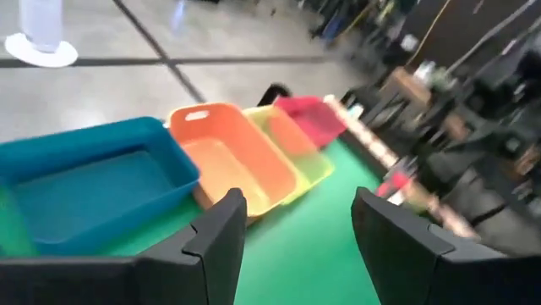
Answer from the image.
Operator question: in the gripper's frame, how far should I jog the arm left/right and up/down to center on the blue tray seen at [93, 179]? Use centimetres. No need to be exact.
To center the blue tray seen at [93, 179] on the tool axis, the gripper moves 25 centimetres left and 10 centimetres down.
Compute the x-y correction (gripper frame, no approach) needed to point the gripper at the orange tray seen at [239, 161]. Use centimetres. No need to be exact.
The gripper should go 7 centimetres left and 13 centimetres down.
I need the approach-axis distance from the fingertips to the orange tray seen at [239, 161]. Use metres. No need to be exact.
About 0.38 metres, forward only.
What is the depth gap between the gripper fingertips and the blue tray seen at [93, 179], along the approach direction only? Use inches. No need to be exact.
Estimated 9 inches.
